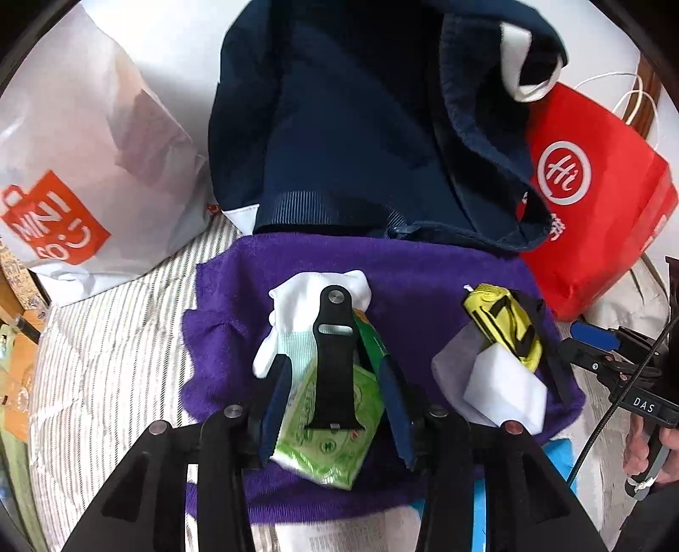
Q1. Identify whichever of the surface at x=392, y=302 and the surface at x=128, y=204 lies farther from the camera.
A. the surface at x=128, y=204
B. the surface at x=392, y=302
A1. B.

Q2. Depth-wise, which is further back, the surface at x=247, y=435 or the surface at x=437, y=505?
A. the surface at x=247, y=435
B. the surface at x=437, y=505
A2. A.

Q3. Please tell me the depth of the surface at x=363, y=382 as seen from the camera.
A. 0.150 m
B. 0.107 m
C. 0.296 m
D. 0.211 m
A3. A.

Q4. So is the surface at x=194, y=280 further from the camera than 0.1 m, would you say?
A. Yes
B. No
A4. A.

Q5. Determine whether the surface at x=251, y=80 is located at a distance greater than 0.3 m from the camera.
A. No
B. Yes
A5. A.

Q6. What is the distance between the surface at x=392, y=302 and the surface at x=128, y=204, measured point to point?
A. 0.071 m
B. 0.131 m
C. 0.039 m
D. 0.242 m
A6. D.

